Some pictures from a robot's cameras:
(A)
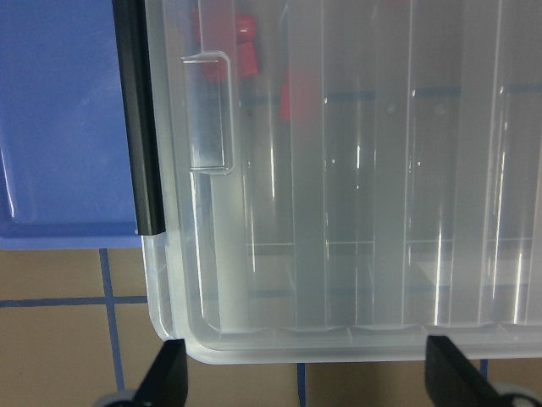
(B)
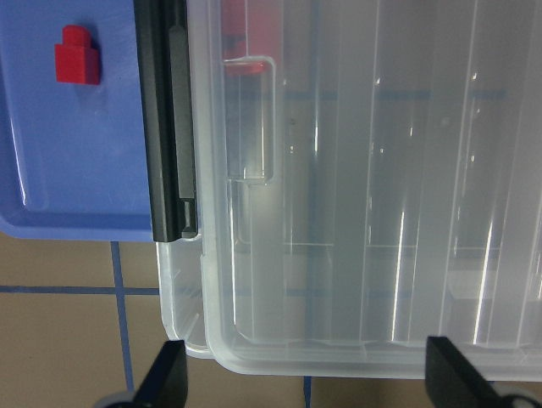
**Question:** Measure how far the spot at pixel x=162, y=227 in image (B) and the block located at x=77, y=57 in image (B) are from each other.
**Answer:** 232 mm

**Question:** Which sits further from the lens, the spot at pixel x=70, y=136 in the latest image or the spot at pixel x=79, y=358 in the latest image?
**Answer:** The spot at pixel x=79, y=358 in the latest image

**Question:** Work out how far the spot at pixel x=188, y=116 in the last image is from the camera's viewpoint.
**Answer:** 273 mm

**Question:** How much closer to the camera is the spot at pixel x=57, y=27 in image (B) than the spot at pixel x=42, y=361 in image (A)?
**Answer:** 99 mm

